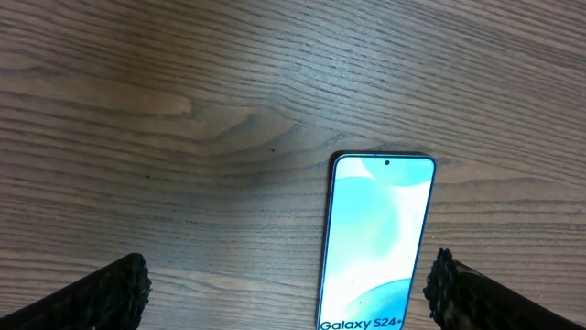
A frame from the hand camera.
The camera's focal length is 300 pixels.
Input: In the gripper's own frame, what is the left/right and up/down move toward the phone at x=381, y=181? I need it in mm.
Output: right: 61 and down: 29
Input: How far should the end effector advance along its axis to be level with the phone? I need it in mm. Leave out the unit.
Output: 110
